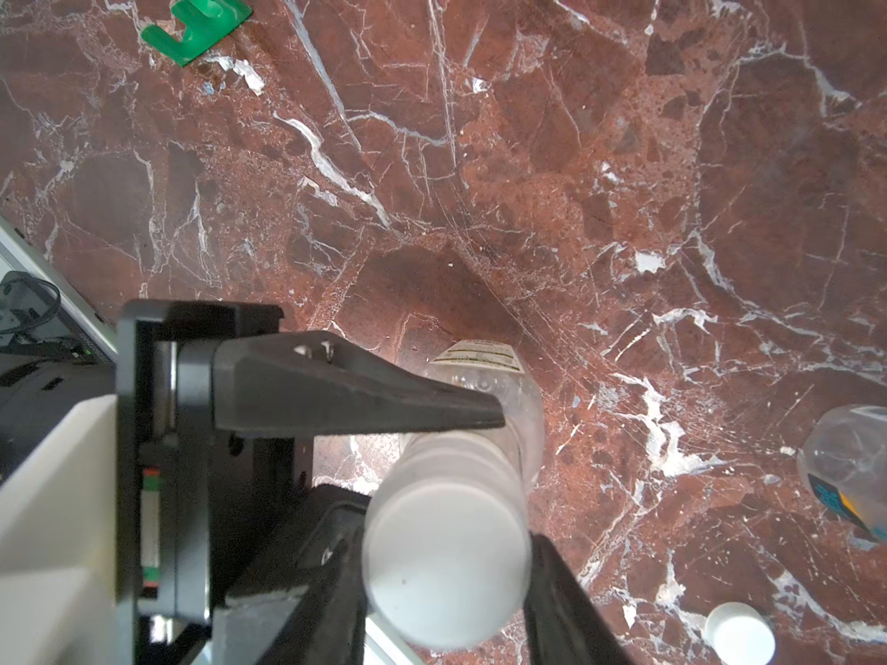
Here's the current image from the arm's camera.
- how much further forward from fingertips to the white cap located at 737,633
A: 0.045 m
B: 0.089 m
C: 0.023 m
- B
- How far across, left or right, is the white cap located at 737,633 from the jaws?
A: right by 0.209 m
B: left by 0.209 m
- A
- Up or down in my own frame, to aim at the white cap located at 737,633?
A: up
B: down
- B
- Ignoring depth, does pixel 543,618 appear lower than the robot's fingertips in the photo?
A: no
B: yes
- B
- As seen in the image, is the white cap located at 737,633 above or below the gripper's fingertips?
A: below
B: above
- A
